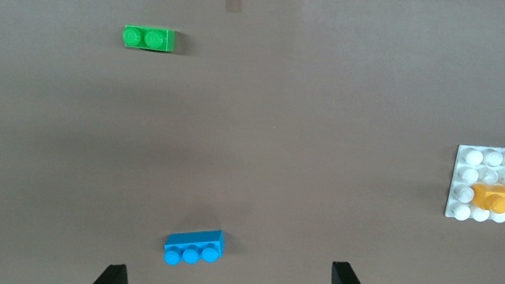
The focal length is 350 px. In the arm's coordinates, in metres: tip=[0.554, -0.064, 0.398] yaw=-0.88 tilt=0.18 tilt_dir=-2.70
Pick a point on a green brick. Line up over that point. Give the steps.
Green brick: pixel (137, 36)
Spot straight below the gripper: (257, 112)
Error right in the picture ≈ -0.168 m
Error up in the picture ≈ 0.119 m
Picture right, in the arm's axes = (cos(yaw), sin(yaw)) = (cos(-0.88), sin(-0.88)) = (0.637, -0.771)
Picture up, in the arm's axes = (-sin(yaw), cos(yaw)) = (0.771, 0.637)
Move = error right × picture right + error up × picture up = -0.168 × (0.637, -0.771) + 0.119 × (0.771, 0.637) = (-0.015, 0.205) m
Target = tip + move = (0.554, -0.064) + (-0.015, 0.205) = (0.539, 0.141) m
Length of the move = √((-0.015)² + 0.205²) = 0.206 m
Already lined up (within 0.02 m)? 0.206 ≥ 0.02, so no
